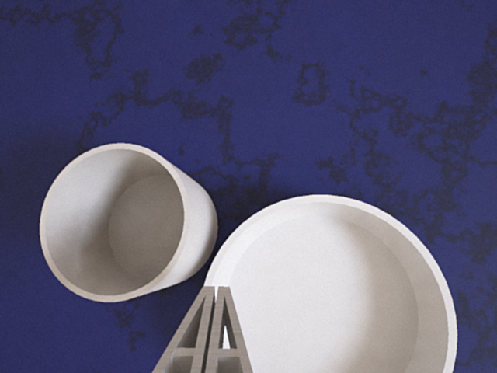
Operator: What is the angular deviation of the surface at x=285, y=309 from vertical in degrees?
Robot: Approximately 90 deg
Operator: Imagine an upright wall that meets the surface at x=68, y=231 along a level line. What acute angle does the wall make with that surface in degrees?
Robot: Approximately 0 deg
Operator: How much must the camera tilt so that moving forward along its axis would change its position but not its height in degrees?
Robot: Approximately 78 deg
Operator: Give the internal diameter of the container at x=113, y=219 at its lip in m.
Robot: Approximately 0.057m
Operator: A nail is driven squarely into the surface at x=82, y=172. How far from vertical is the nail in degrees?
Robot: Approximately 90 deg
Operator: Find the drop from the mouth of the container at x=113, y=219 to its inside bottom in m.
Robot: Approximately 0.049m
